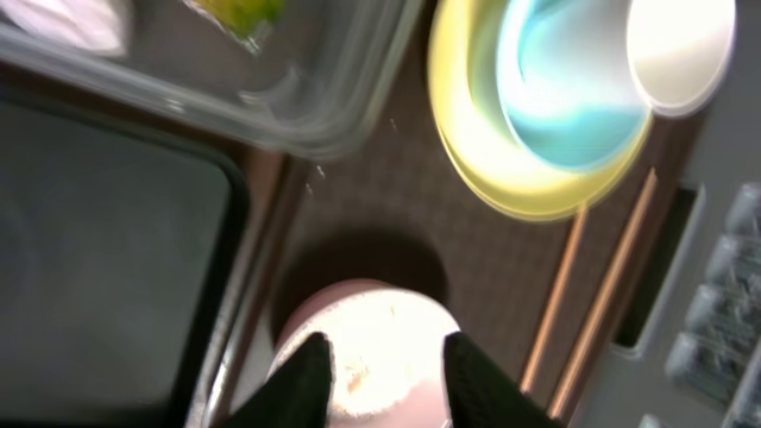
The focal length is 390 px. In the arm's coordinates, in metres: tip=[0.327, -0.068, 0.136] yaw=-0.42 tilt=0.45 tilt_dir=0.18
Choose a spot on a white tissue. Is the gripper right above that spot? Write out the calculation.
White tissue: pixel (73, 18)
Spot straight below the gripper: (291, 225)
Error right in the image ≈ -0.084 m
Error up in the image ≈ 0.094 m
Image right, in the arm's axes = (cos(yaw), sin(yaw)) = (cos(-0.42), sin(-0.42)) = (0.913, -0.408)
Image up, in the arm's axes = (-sin(yaw), cos(yaw)) = (0.408, 0.913)
Move = error right × image right + error up × image up = -0.084 × (0.913, -0.408) + 0.094 × (0.408, 0.913) = (-0.038, 0.120) m
New position = tip + move = (0.327, -0.068) + (-0.038, 0.120) = (0.289, 0.052) m
Distance to move = √((-0.038)² + 0.120²) = 0.126 m
Lined up (within 0.02 m)? 0.126 ≥ 0.02, so no
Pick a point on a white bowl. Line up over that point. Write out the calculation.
White bowl: pixel (373, 339)
Spot straight below the gripper: (291, 225)
Error right in the image ≈ 0.049 m
Error up in the image ≈ -0.081 m
Image right, in the arm's axes = (cos(yaw), sin(yaw)) = (cos(-0.42), sin(-0.42)) = (0.913, -0.408)
Image up, in the arm's axes = (-sin(yaw), cos(yaw)) = (0.408, 0.913)
Move = error right × image right + error up × image up = 0.049 × (0.913, -0.408) + (-0.081) × (0.408, 0.913) = (0.012, -0.094) m
New position = tip + move = (0.327, -0.068) + (0.012, -0.094) = (0.339, -0.162) m
Distance to move = √(0.012² + (-0.094)²) = 0.095 m
Lined up before moving (within 0.02 m)? 0.095 ≥ 0.02, so no
